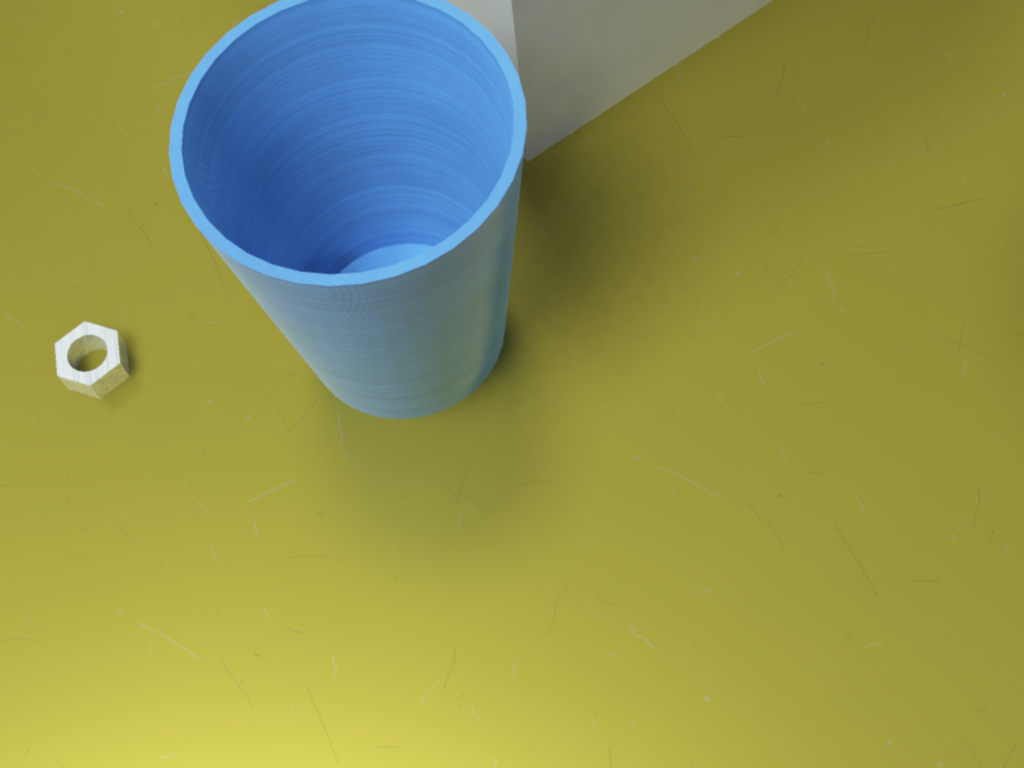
Distance of the cup located at (363, 188) from the lens?
Answer:
44 cm
What's the depth of the nut located at (82, 346) in this frame?
Answer:
46 cm
I'd like the distance from the camera to the spot at pixel (715, 13).
Answer:
49 cm
Which of the two, the spot at pixel (474, 26) or the spot at pixel (329, 505), is further from the camera?
Answer:
the spot at pixel (329, 505)
What distance separates the spot at pixel (118, 259) from the camera?
Answer:
48 cm
I want to know how far the spot at pixel (420, 389) is from the cup located at (363, 188).
Answer:
7 cm
the depth at the spot at pixel (420, 389)?
Answer:
42 cm
Let me know whether the spot at pixel (293, 209) is farther from the camera than 20 cm. Answer yes or no.
Answer:
yes
